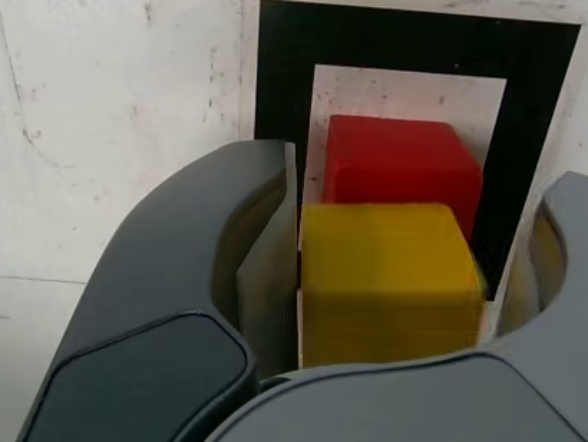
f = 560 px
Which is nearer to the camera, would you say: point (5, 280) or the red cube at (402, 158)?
The red cube at (402, 158).
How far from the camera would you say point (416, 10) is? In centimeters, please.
16.8 cm.
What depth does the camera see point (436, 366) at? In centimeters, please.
6.5 cm.
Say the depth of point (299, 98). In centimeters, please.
18.2 cm.
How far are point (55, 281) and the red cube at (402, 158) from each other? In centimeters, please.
14.6 cm.
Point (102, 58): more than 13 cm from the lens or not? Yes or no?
Yes.
